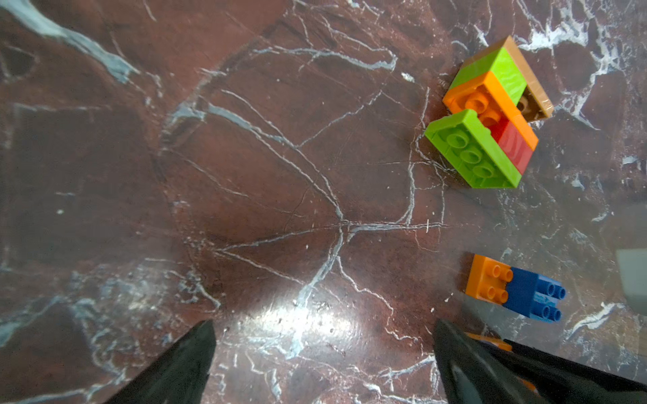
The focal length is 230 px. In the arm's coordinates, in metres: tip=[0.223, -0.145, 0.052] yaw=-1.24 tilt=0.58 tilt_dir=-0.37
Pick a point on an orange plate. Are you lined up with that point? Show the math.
Orange plate: pixel (486, 85)
Going straight down, the gripper lands at: (295, 290)
Error right in the image: about 0.111 m
Error up in the image: about 0.115 m
Image right, in the arm's axes = (cos(yaw), sin(yaw)) = (cos(-1.24), sin(-1.24)) = (0.325, -0.946)
Image up, in the arm's axes = (-sin(yaw), cos(yaw)) = (0.946, 0.325)
Move = error right * image right + error up * image up = 0.111 * (0.325, -0.946) + 0.115 * (0.946, 0.325) = (0.145, -0.068) m
Target = tip + move = (0.223, -0.145) + (0.145, -0.068) = (0.368, -0.213) m
Length of the move = sqrt(0.145^2 + (-0.068)^2) = 0.160 m
Lined up (within 0.02 m)? 0.160 >= 0.02, so no
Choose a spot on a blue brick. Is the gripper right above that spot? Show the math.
Blue brick: pixel (535, 293)
Going straight down, the gripper lands at: (295, 290)
Error right in the image: about 0.178 m
Error up in the image: about -0.019 m
Image right, in the arm's axes = (cos(yaw), sin(yaw)) = (cos(-1.24), sin(-1.24)) = (0.325, -0.946)
Image up, in the arm's axes = (-sin(yaw), cos(yaw)) = (0.946, 0.325)
Move = error right * image right + error up * image up = 0.178 * (0.325, -0.946) + (-0.019) * (0.946, 0.325) = (0.040, -0.175) m
Target = tip + move = (0.223, -0.145) + (0.040, -0.175) = (0.263, -0.320) m
Length of the move = sqrt(0.040^2 + (-0.175)^2) = 0.180 m
Lined up (within 0.02 m)? 0.180 >= 0.02, so no
